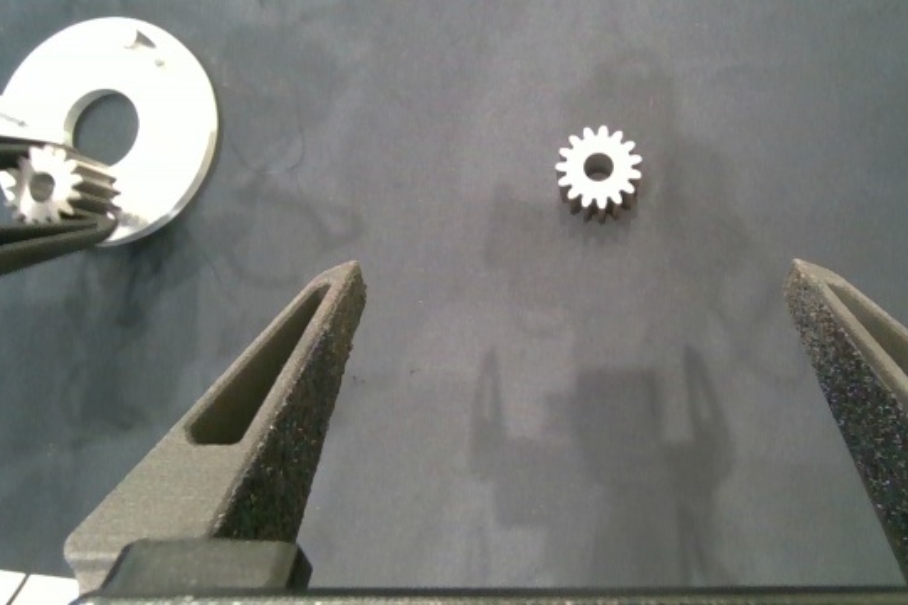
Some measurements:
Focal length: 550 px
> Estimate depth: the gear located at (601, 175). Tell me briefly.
The gear located at (601, 175) sits about 11.3 inches away.
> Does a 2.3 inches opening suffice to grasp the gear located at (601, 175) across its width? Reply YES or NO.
YES
